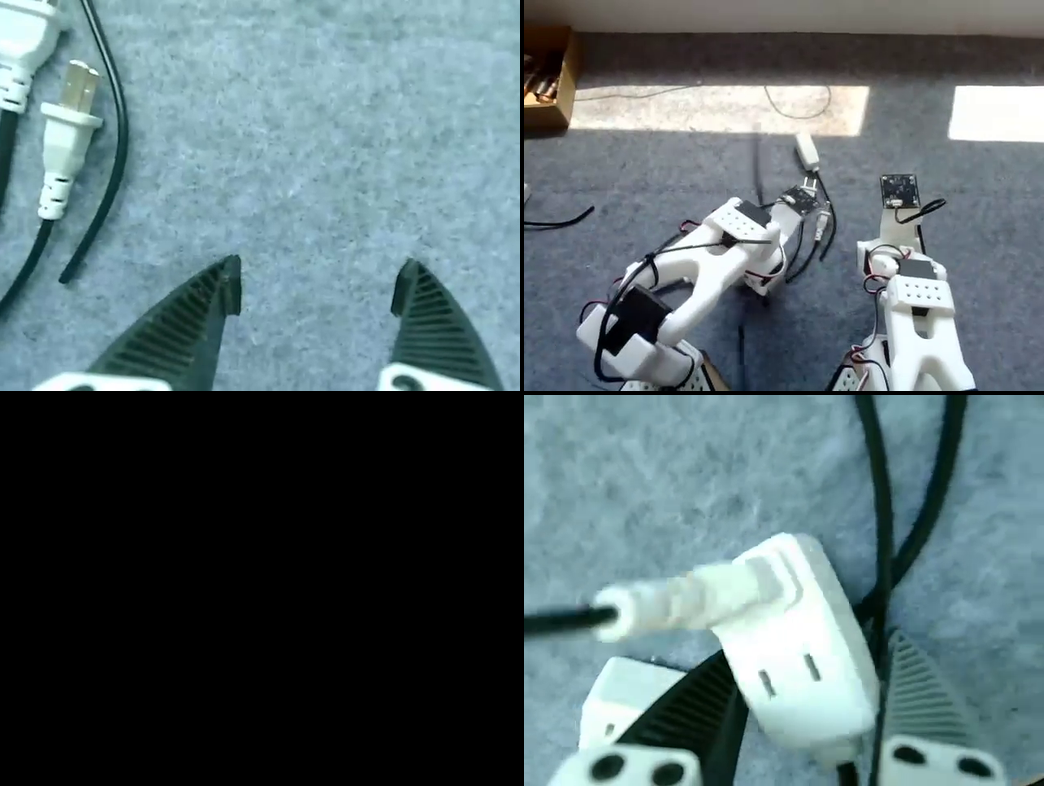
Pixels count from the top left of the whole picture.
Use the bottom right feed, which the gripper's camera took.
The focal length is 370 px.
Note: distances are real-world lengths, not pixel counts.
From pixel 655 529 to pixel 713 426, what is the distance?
1.15 inches

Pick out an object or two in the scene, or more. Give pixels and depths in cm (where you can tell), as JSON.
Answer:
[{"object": "black cord", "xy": [556, 622]}, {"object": "white socket", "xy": [796, 639], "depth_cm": 8.8}]

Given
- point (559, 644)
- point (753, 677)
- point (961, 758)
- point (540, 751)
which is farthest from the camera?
point (540, 751)

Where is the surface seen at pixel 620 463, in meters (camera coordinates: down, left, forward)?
(-0.029, 0.037, 0.084)

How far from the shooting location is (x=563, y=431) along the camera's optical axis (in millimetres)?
81

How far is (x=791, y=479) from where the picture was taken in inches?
3.38

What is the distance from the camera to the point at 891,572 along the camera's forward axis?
0.321 ft

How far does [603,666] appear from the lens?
11.8 cm

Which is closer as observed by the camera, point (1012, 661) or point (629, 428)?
point (629, 428)

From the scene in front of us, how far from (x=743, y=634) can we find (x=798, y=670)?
16 mm

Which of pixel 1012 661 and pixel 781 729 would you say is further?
pixel 1012 661

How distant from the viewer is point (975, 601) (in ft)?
0.341

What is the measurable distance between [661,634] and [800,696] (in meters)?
0.047

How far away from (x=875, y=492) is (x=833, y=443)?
1.5 centimetres

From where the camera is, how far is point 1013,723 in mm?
132

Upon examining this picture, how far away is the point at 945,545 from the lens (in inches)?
3.73

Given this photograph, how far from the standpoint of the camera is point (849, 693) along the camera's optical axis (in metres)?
0.088

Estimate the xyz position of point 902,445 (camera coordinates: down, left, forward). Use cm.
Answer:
(-3.2, -2.6, 8.2)
